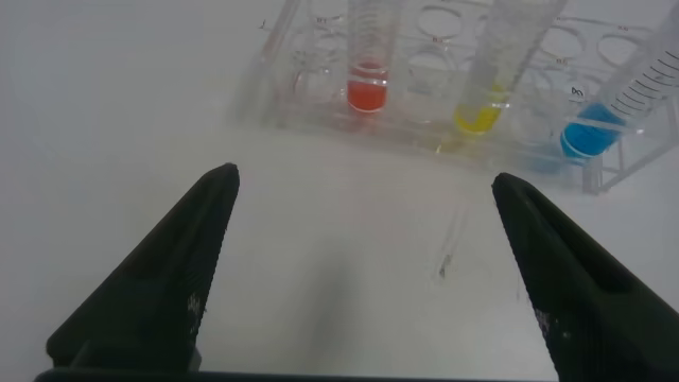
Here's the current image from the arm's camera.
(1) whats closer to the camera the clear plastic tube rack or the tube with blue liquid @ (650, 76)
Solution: The tube with blue liquid.
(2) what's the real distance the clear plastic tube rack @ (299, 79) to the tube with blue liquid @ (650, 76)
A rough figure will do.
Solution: 229 mm.
